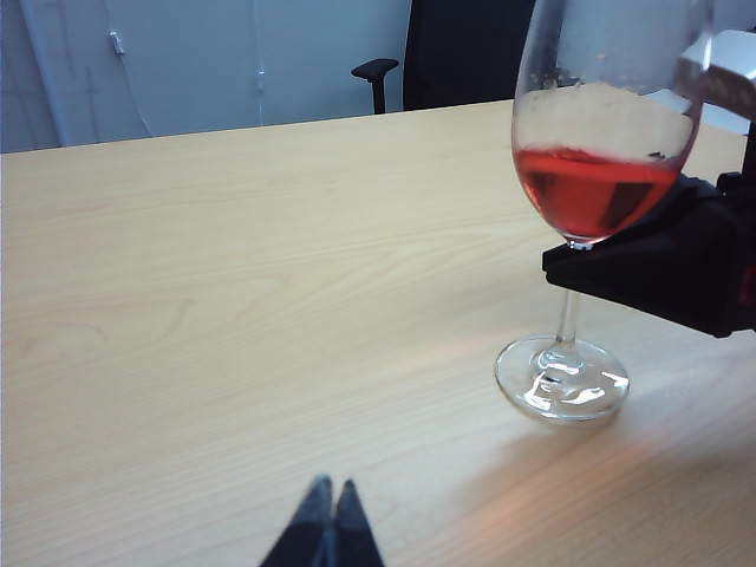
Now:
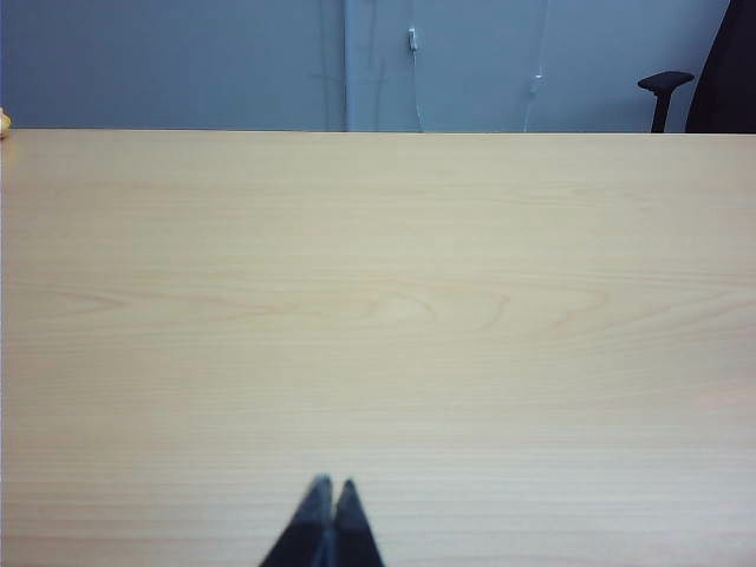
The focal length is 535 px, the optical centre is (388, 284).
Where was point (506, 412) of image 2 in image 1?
[178, 418]
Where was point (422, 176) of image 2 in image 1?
[104, 189]
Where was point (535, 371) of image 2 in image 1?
[213, 367]
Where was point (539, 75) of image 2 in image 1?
[261, 71]
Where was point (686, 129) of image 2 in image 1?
[403, 108]
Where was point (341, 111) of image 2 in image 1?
[50, 128]
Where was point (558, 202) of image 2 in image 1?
[250, 195]
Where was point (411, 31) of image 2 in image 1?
[113, 34]
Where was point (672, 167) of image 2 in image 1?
[358, 147]
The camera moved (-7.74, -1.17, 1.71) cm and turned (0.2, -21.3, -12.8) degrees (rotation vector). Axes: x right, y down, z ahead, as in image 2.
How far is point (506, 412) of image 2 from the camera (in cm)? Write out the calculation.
In image 1: (178, 418)
Lens distortion: small
Corrected for the turn = (178, 418) rotated by (-0.2, 21.3, 12.8) degrees = (363, 385)
Disparity in x = 363 - 506 = -143 px
Pixels from centre = 363 - 388 = -25 px
Depth = (focal length * move right - pixels from centre * move ahead) / disparity = (535 * (-7.74) - (-25) * 1.71) / (-143) = (-4140.9 - (-42.75)) / (-143) = -4098.15 / (-143) = 28.7 cm
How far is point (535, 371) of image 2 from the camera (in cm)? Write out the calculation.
In image 1: (213, 367)
Lens distortion: small
Corrected for the turn = (213, 367) rotated by (-0.2, 21.3, 12.8) degrees = (403, 347)
Disparity in x = 403 - 535 = -132 px
Pixels from centre = 403 - 388 = 15 px
Depth = (focal length * move right - pixels from centre * move ahead) / disparity = (535 * (-7.74) - 15 * 1.71) / (-132) = (-4140.9 - 25.65) / (-132) = -4166.55 / (-132) = 31.6 cm
